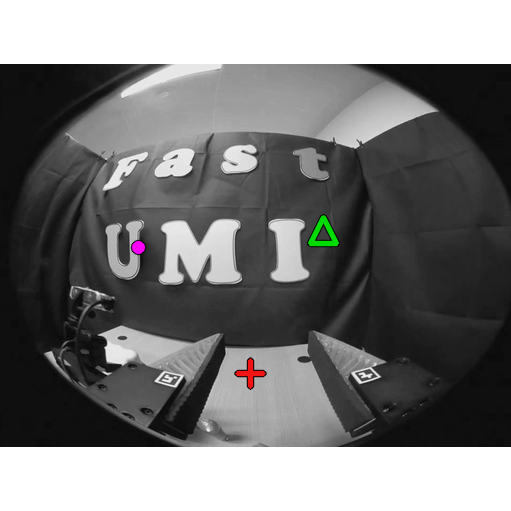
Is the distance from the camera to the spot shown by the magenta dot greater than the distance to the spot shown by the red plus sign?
Yes.
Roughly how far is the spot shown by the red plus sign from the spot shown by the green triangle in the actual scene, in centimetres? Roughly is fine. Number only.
79
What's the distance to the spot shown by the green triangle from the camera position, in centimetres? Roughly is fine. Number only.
78
